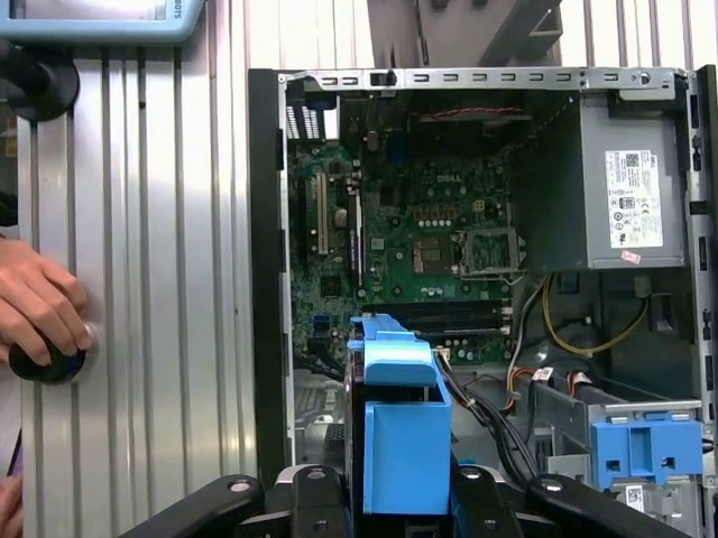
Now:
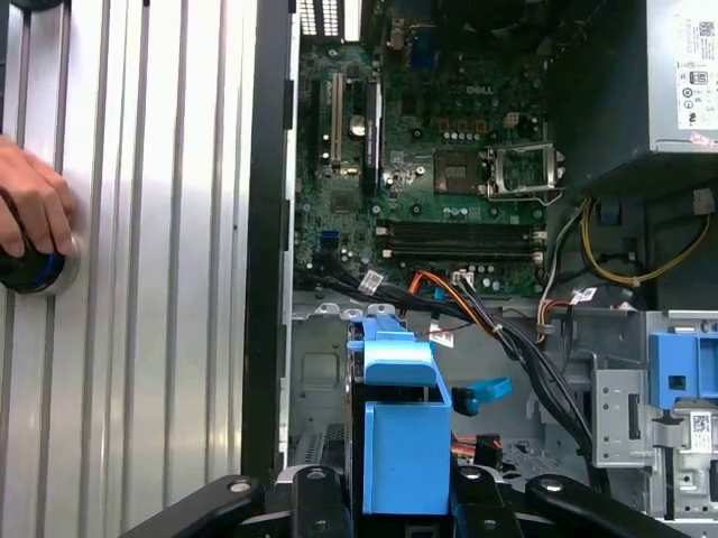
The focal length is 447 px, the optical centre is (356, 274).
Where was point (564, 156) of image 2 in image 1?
[525, 241]
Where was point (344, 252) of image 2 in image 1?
[335, 334]
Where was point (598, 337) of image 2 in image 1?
[555, 413]
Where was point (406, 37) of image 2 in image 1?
[381, 139]
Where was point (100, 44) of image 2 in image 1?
[102, 148]
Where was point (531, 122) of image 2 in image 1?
[495, 207]
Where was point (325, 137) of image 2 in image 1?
[313, 230]
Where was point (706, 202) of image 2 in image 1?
[644, 287]
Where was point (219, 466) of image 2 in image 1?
hidden
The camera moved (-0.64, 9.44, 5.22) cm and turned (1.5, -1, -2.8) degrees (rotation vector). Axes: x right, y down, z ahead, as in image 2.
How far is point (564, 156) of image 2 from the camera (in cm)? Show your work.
Match in image 1: (525, 241)
Lens distortion: small
With the camera's turn undone = (525, 241) rotated by (-1.5, 1, 2.8) degrees = (535, 261)
Disparity in y = 261 - 156 = 105 px
Pixels from centre = 261 - 274 = -13 px
Depth = (focal length * move down - pixels from centre * move ahead) / disparity = (447 * 9.44 - (-13) * 5.22) / 105 = (4219.68 - (-67.86)) / 105 = 4287.54 / 105 = 40.8 cm
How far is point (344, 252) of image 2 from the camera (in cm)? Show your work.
Match in image 1: (335, 334)
Lens distortion: small
With the camera's turn undone = (335, 334) rotated by (-1.5, 1, 2.8) degrees = (340, 345)
Disparity in y = 345 - 252 = 93 px
Pixels from centre = 345 - 274 = 71 px
Depth = (focal length * move down - pixels from centre * move ahead) / disparity = (447 * 9.44 - 71 * 5.22) / 93 = (4219.68 - 370.62) / 93 = 3849.06 / 93 = 41.4 cm
